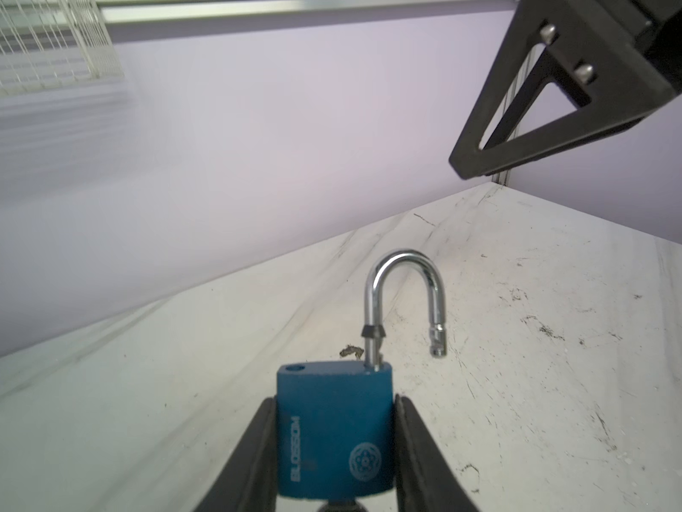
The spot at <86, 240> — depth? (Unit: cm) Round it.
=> 45 centimetres.
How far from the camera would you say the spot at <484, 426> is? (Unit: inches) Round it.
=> 11 inches.
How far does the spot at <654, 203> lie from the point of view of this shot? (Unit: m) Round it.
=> 0.54 metres.
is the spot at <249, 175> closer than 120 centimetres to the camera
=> Yep.
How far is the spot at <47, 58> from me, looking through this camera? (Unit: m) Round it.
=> 0.34 metres.
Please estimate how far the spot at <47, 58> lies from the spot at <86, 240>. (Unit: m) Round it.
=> 0.24 metres.
